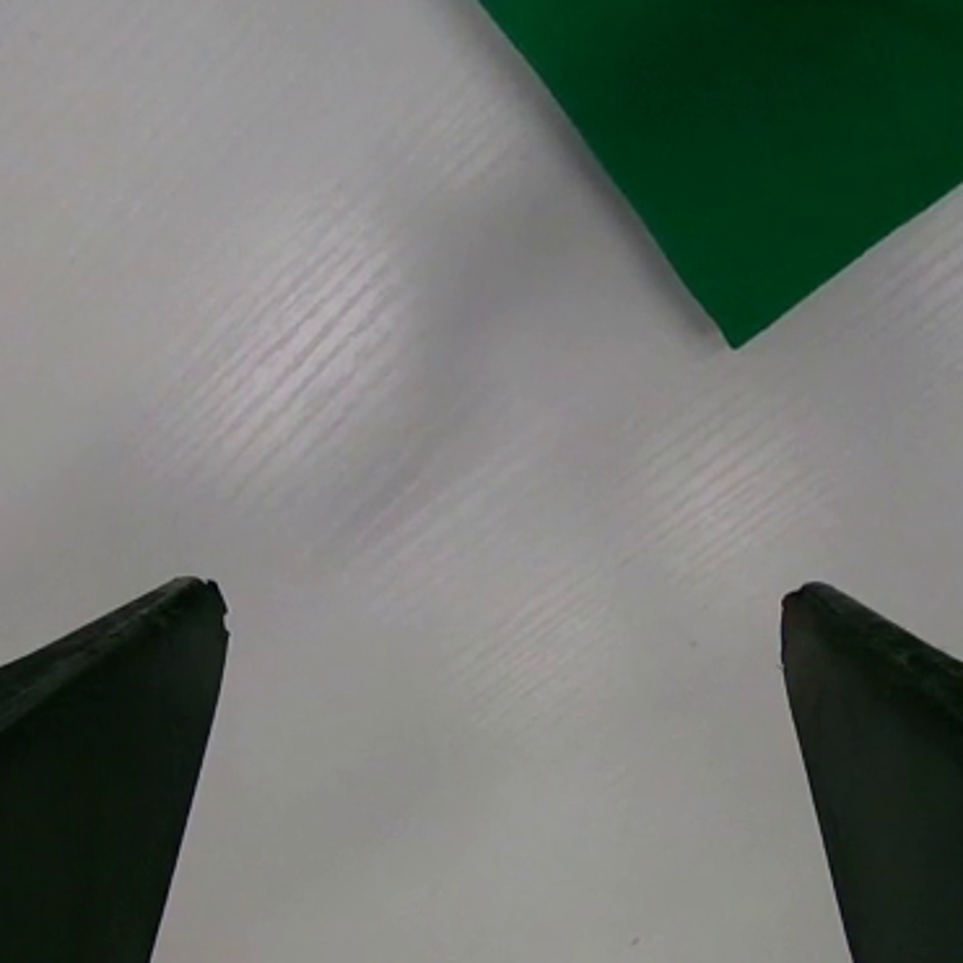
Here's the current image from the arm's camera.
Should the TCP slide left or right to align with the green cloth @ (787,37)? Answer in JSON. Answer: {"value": "right"}
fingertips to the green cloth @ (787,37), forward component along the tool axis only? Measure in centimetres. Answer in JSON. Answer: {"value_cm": 12.3}
